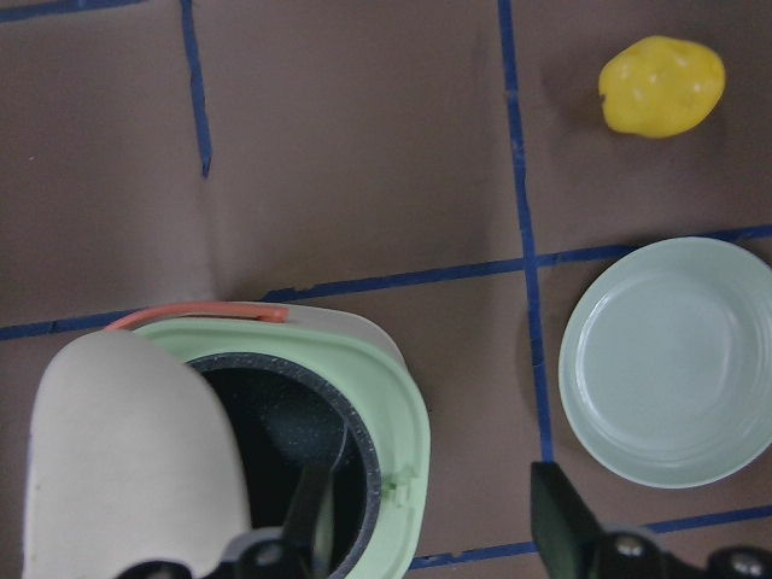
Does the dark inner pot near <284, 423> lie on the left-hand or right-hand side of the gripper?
left
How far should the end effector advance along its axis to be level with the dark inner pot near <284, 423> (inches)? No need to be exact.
~7 inches
